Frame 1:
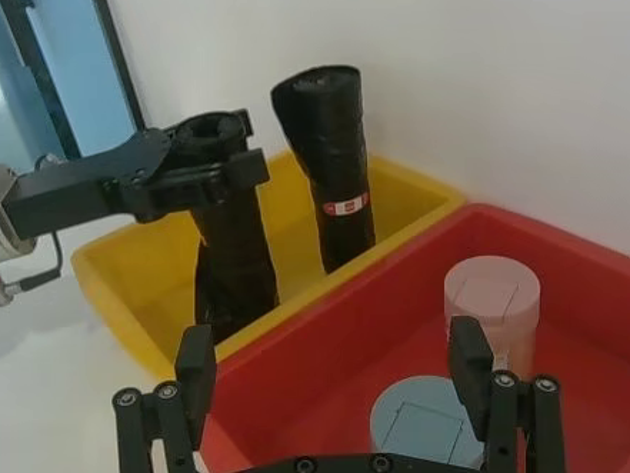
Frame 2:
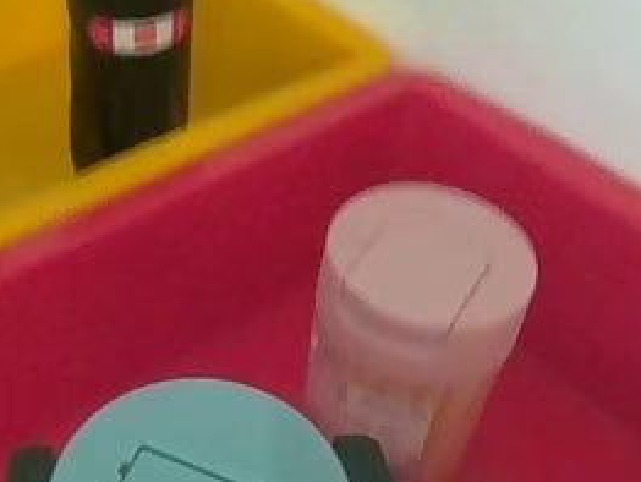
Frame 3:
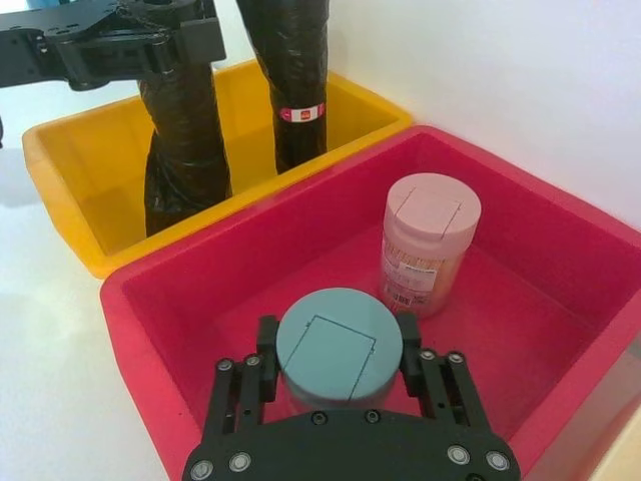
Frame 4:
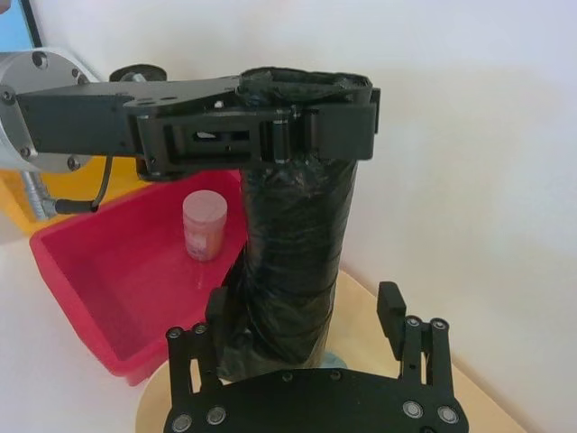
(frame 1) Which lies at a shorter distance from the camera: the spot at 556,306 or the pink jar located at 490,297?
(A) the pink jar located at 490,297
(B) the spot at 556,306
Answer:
(A)
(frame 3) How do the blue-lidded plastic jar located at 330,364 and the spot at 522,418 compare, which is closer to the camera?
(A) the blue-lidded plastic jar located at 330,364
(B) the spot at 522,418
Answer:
(A)
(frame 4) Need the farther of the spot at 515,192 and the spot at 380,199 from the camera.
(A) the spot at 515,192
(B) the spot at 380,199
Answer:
(B)
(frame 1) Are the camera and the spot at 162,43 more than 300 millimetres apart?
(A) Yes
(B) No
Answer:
(A)
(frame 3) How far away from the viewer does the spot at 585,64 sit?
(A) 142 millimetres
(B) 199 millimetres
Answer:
(B)
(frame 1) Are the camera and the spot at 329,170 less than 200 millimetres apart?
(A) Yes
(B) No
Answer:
(B)
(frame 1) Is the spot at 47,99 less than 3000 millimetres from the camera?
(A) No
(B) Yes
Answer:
(B)
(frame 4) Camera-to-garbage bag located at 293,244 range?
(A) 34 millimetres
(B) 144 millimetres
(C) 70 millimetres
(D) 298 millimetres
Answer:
(B)
